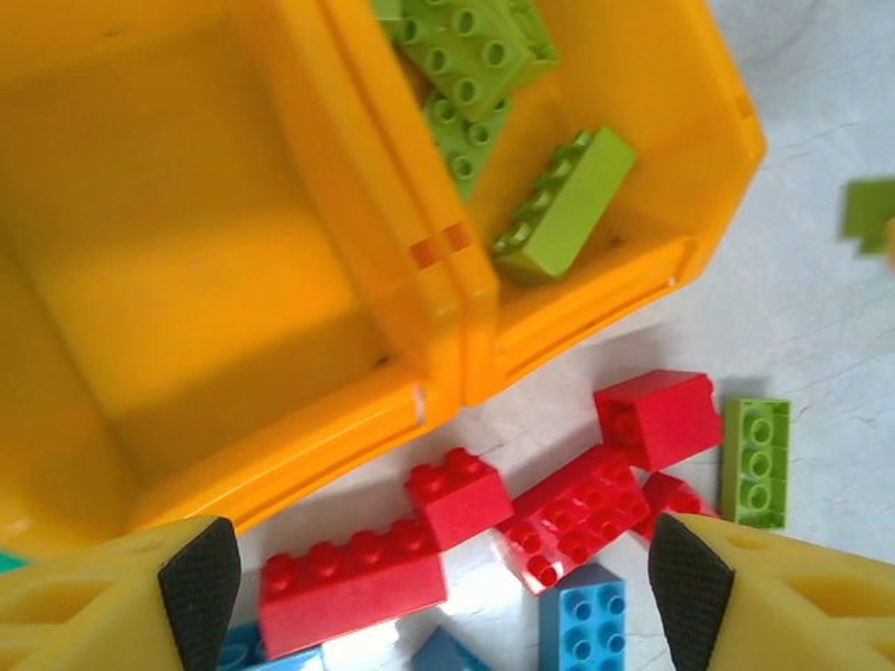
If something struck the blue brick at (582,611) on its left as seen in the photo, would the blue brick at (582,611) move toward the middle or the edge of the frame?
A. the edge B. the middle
A
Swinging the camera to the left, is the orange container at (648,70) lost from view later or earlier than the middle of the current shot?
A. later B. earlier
B
